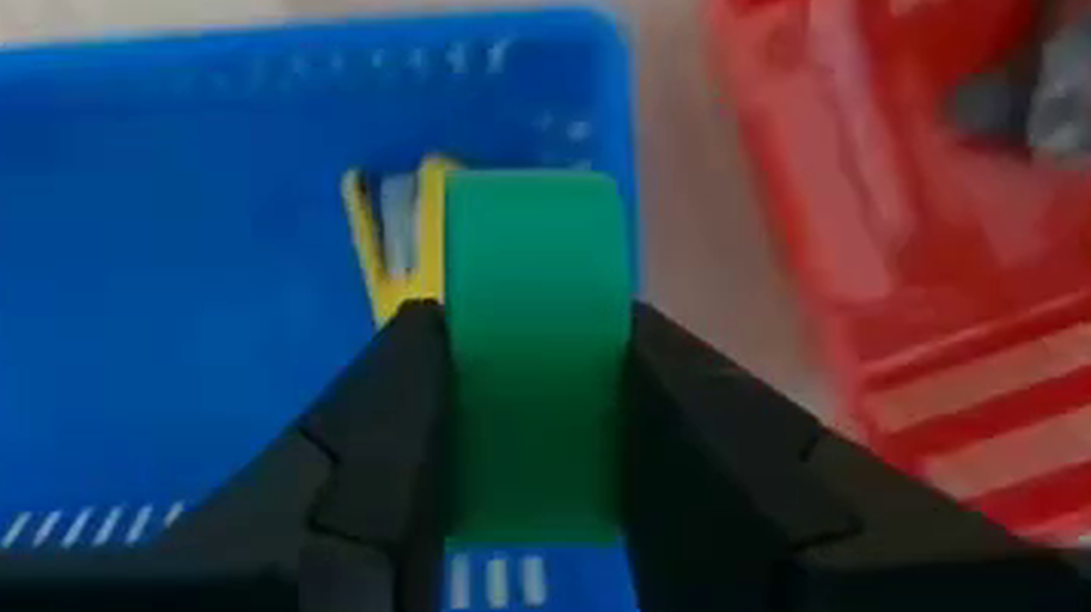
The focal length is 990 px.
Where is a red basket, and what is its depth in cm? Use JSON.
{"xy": [1077, 397], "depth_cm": 20.1}
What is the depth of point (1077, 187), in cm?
21.1
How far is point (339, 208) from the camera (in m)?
0.22
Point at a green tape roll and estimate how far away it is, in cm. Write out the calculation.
Location: (537, 223)
Endpoints: (537, 172), (537, 540)
Apparent size = 540 - 172 = 368 px
Physical size: about 3.5 cm
Depth = focal length * physical size / apparent size = 990 * 3.5 / 368 = 9.4 cm
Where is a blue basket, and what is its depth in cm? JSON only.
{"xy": [50, 287], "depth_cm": 22.1}
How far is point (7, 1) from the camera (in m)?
0.21
